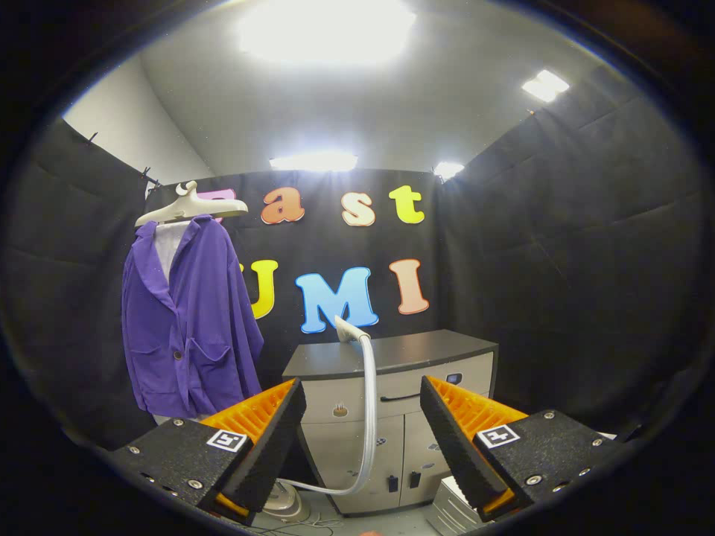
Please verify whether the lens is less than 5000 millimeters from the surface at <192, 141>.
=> yes
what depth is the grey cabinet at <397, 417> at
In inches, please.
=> Estimated at 18.3 inches.
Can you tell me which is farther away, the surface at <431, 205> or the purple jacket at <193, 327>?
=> The farther one is the surface at <431, 205>.
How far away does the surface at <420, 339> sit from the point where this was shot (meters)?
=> Maybe 0.716 meters.
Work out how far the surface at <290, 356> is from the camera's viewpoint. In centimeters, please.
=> The surface at <290, 356> sits about 97.2 centimeters away.
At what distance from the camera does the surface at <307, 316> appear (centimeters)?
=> 103.9 centimeters.
